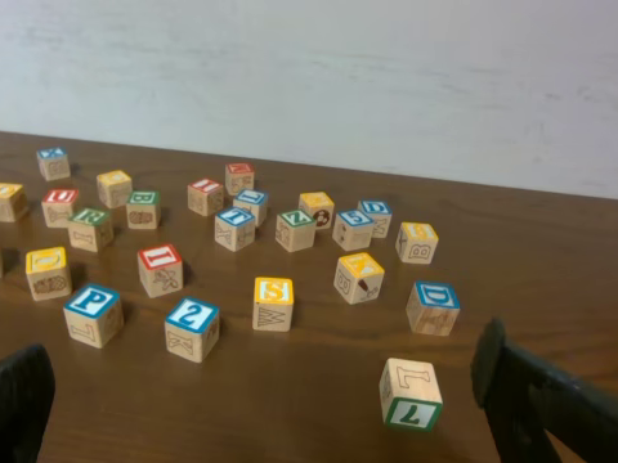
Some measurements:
Which way do you tap the yellow block at x=45, y=259, right or left in this view, to open the gap between it and the cube at x=408, y=385?
Answer:
Left.
In the camera image, if the gripper moves a little to the left, is it moving toward or away from the cube at x=408, y=385?
Answer:
Away from.
